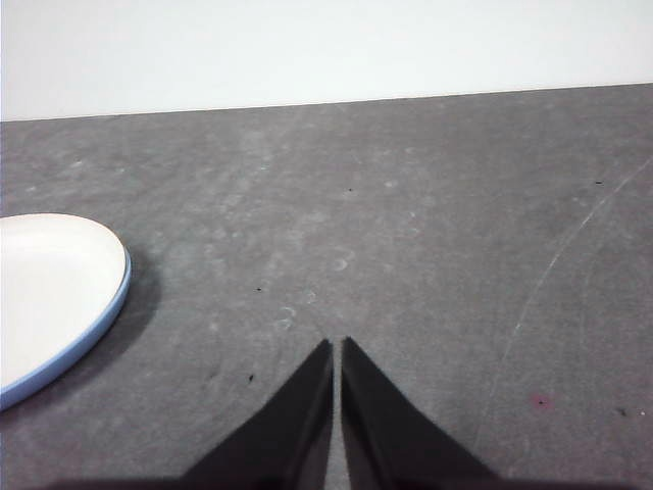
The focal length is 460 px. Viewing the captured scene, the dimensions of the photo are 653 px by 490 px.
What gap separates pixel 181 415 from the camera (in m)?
0.252

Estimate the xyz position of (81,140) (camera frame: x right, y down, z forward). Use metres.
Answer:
(-0.371, -0.151, 0.677)

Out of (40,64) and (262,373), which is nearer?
(262,373)

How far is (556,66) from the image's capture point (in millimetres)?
631

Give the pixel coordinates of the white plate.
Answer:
(46, 287)

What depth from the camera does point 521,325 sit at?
284mm

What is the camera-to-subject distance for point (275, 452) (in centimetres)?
7.2

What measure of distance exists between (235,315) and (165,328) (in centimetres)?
4.7

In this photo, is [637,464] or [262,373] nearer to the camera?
[637,464]

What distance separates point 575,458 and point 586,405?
0.032m

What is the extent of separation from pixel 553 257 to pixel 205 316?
252 millimetres

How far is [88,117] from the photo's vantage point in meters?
0.773

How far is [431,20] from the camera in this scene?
615 millimetres

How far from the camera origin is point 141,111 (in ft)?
2.430

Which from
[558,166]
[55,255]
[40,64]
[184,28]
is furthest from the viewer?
[40,64]

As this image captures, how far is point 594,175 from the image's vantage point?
431 mm

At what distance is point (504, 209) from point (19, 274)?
15.96 inches

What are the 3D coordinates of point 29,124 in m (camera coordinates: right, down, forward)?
(-0.518, -0.203, 0.782)
